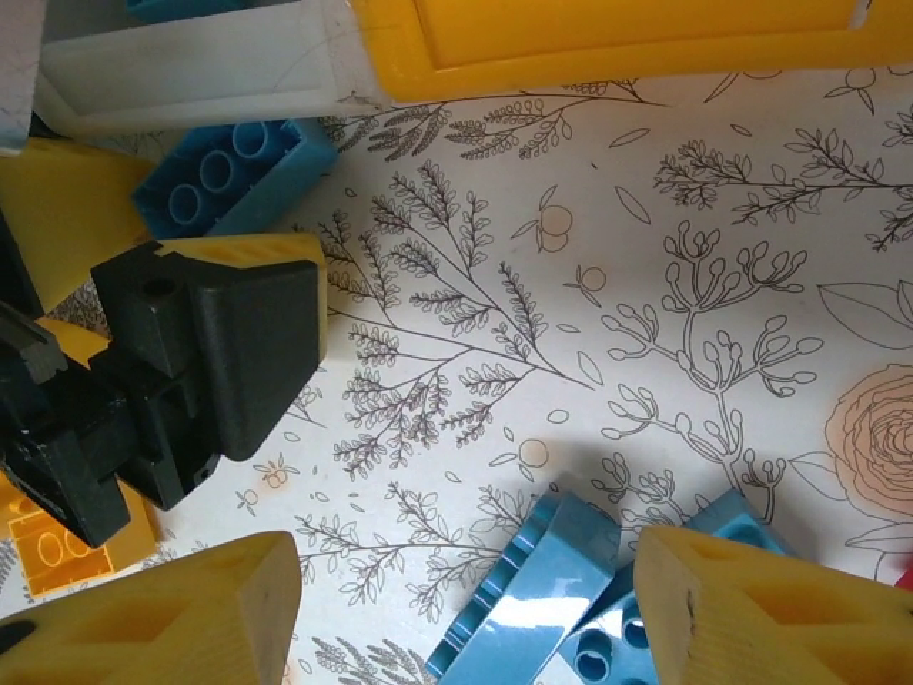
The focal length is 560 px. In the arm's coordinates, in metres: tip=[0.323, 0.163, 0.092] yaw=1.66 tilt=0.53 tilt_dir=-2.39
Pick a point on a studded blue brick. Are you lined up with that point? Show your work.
Studded blue brick: at (557, 564)
Spot straight below the gripper: (553, 453)
Error right in the image ≈ 0.006 m
Error up in the image ≈ -0.020 m
Image right, in the arm's axes = (cos(yaw), sin(yaw)) = (cos(1.66), sin(1.66)) = (-0.089, 0.996)
Image up, in the arm's axes = (-sin(yaw), cos(yaw)) = (-0.996, -0.089)
Move = error right * image right + error up * image up = 0.006 * (-0.089, 0.996) + (-0.020) * (-0.996, -0.089) = (0.019, 0.008) m
Goal = tip + move = (0.323, 0.163) + (0.019, 0.008) = (0.342, 0.171) m
Distance to move = sqrt(0.019^2 + 0.008^2) = 0.021 m
Lined up (within 0.02 m)? 0.021 >= 0.02, so no
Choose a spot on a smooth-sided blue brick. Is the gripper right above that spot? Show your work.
Smooth-sided blue brick: at (230, 179)
Spot straight below the gripper: (553, 453)
Error right in the image ≈ -0.094 m
Error up in the image ≈ 0.086 m
Image right, in the arm's axes = (cos(yaw), sin(yaw)) = (cos(1.66), sin(1.66)) = (-0.089, 0.996)
Image up, in the arm's axes = (-sin(yaw), cos(yaw)) = (-0.996, -0.089)
Move = error right * image right + error up * image up = -0.094 * (-0.089, 0.996) + 0.086 * (-0.996, -0.089) = (-0.077, -0.101) m
Goal = tip + move = (0.323, 0.163) + (-0.077, -0.101) = (0.246, 0.062) m
Distance to move = sqrt((-0.077)^2 + (-0.101)^2) = 0.127 m
Lined up (within 0.02 m)? 0.127 >= 0.02, so no
